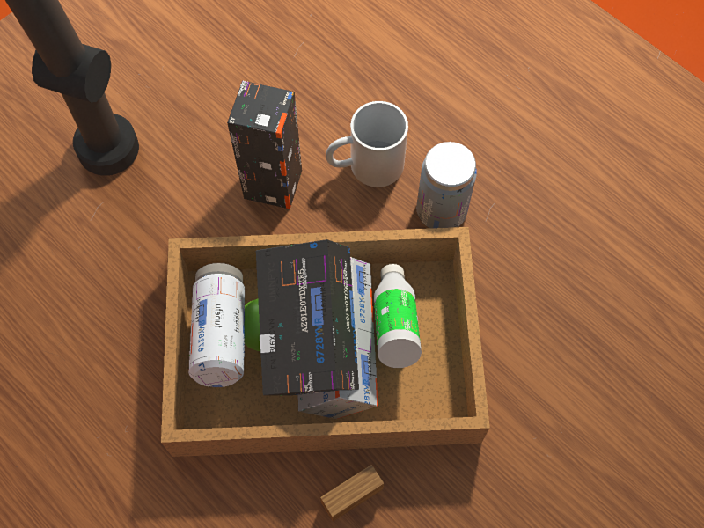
What's the range from the camera to the jar located at [446, 185]? Tell me briefly.
Close to 116.7 centimeters.

For this image, determine the depth of the box located at [306, 319]. Answer in a sentence.
It's about 108.2 centimeters away.

How much distance lies between the point at [684, 320] and the jar located at [446, 185], point to point? Tell me briefly.
Best guess: 36.4 centimeters.

Compute the depth of the block located at [352, 493] in camera coordinates. Tell me briefly.
Depth: 110.3 centimeters.

how far apart the block located at [352, 493] and the box located at [306, 319]
Tell me briefly.
Close to 21.2 centimeters.

